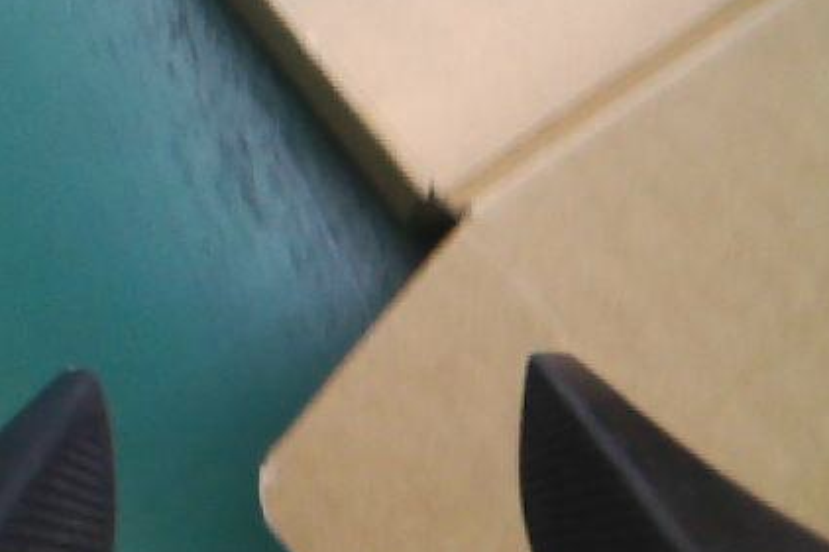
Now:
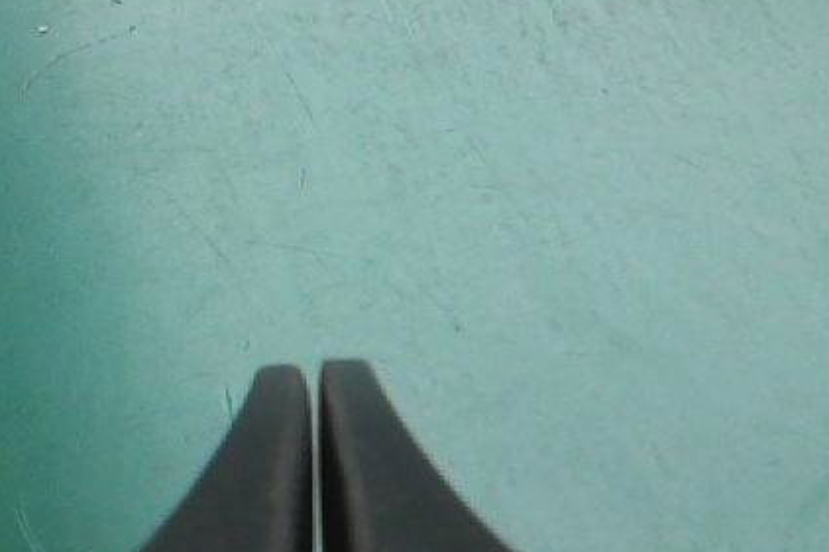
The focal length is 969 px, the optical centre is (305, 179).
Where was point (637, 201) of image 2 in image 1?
hidden
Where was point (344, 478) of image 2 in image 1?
on the gripper
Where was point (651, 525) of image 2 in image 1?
out of view
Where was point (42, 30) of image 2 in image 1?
hidden
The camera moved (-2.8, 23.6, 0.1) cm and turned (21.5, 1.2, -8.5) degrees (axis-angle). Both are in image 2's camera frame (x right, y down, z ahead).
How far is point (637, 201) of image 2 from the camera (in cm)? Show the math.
Match in image 1: hidden, so can't triangulate
Depth ≈ 28.2 cm
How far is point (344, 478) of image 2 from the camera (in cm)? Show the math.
Match in image 1: it moves with the camera, so can't triangulate
Depth ≈ 8.9 cm
